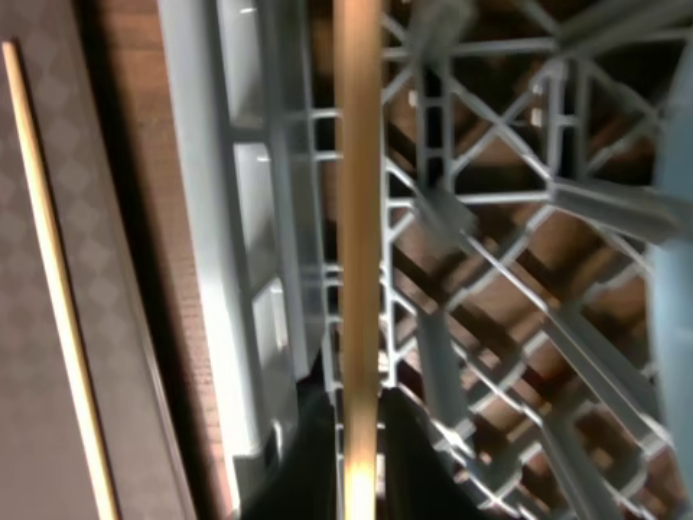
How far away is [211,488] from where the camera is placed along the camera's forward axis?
0.243m

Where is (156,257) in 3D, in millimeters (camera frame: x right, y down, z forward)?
(-85, -1, 214)

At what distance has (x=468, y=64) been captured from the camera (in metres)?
0.176

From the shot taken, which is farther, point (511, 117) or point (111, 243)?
point (111, 243)

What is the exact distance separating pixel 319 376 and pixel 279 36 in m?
0.136

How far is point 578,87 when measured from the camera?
170mm

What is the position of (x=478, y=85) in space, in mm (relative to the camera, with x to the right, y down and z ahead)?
(51, -67, 177)

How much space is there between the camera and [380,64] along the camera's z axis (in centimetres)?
7.6

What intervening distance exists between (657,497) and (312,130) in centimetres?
23.6

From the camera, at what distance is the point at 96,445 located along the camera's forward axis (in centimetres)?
24.0

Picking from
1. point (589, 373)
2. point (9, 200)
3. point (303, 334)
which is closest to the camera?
point (303, 334)

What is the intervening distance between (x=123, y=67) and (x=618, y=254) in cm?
22.0

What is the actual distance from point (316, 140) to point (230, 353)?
102 mm

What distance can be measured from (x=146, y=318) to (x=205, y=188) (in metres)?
0.137

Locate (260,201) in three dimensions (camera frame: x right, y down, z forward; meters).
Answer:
(-0.025, -0.017, 0.138)

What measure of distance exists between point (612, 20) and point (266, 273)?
0.508ft

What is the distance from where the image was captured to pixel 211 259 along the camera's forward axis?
108 mm

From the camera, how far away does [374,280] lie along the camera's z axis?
0.087 m

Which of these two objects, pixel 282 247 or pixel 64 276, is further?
pixel 64 276

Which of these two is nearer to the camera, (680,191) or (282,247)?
(282,247)

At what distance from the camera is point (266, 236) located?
141 millimetres

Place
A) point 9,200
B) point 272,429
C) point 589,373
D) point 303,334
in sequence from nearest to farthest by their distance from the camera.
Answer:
point 272,429, point 303,334, point 589,373, point 9,200

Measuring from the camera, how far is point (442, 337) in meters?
0.175
